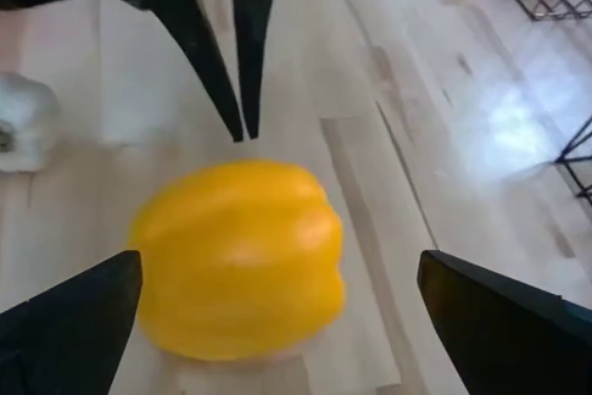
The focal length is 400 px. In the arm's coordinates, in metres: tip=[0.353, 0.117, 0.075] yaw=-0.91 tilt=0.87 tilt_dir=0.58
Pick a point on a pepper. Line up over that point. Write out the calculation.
Pepper: pixel (278, 278)
Going straight down, the gripper lands at: (278, 297)
Error right in the picture ≈ -0.001 m
Error up in the picture ≈ 0.006 m
Picture right, in the arm's axes = (cos(yaw), sin(yaw)) = (cos(-0.91), sin(-0.91)) = (0.614, -0.790)
Picture up, in the arm's axes = (-sin(yaw), cos(yaw)) = (0.790, 0.614)
Move = error right * picture right + error up * picture up = -0.001 * (0.614, -0.790) + 0.006 * (0.790, 0.614) = (0.004, 0.004) m
Target = tip + move = (0.353, 0.117) + (0.004, 0.004) = (0.357, 0.121) m
Length of the move = sqrt(0.004^2 + 0.004^2) = 0.006 m
Lined up before the move (within 0.02 m)? 0.006 < 0.02, so yes
